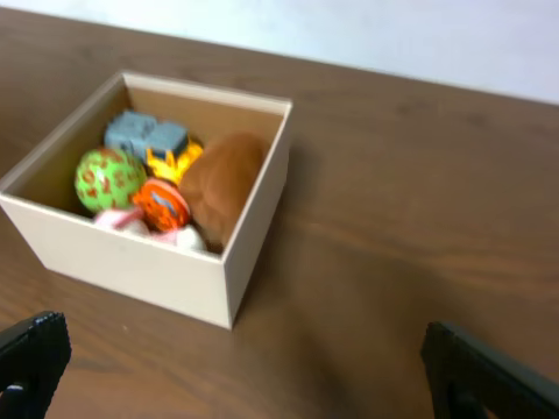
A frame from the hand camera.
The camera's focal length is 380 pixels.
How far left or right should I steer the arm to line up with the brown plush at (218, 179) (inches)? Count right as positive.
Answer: -0.9
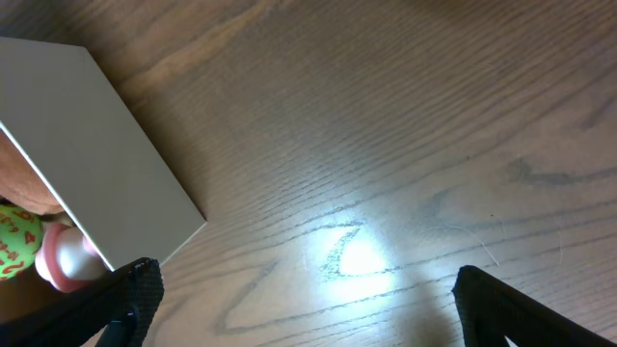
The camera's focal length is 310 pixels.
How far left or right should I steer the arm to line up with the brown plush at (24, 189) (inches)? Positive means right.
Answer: -7.8
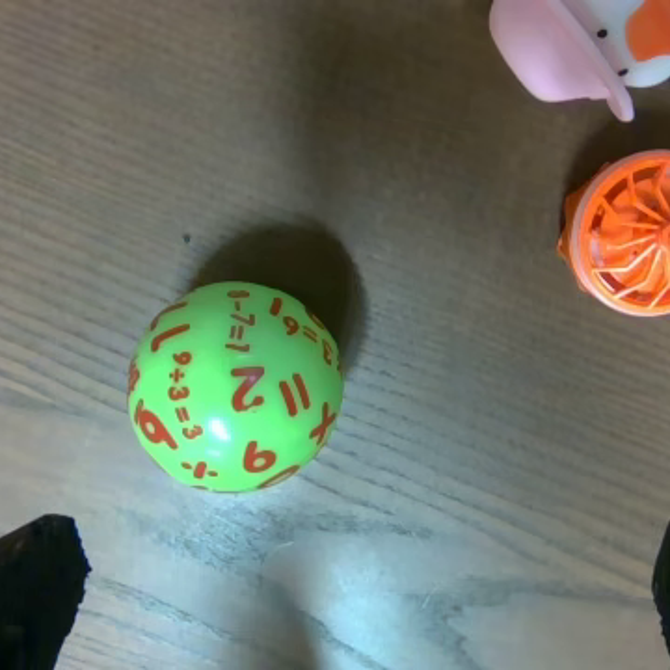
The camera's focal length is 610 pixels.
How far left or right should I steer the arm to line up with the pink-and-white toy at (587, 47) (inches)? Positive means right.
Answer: 2.4
